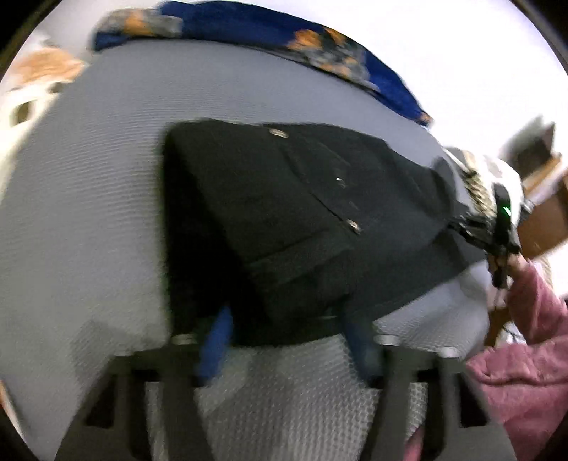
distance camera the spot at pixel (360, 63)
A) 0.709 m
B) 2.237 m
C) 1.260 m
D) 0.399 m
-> D)
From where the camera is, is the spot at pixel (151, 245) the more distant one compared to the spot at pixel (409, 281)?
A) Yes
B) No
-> B)
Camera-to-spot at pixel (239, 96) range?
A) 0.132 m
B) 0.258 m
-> B)
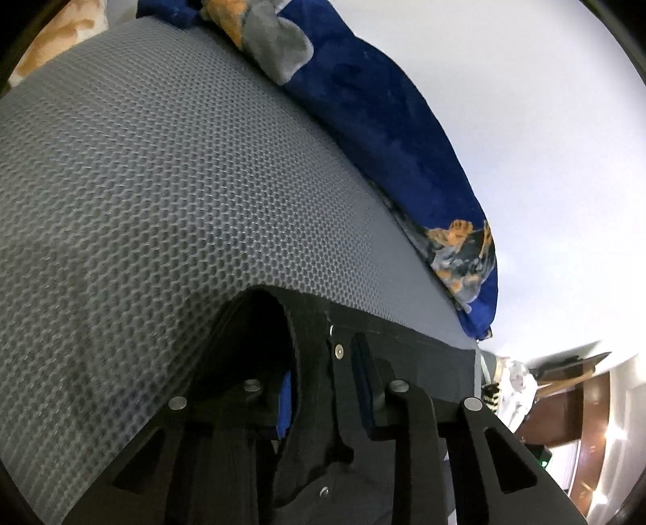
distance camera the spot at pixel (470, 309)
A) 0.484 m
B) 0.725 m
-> A)
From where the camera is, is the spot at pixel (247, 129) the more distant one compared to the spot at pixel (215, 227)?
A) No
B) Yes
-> B)
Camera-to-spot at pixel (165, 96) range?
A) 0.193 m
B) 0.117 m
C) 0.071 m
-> B)
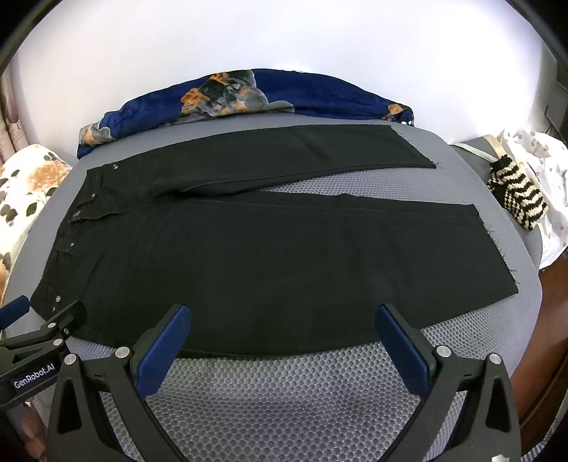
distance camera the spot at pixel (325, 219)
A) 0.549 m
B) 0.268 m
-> B)
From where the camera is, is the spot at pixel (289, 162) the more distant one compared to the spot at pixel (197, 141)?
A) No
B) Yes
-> A)
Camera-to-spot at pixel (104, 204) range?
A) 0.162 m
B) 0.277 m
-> B)
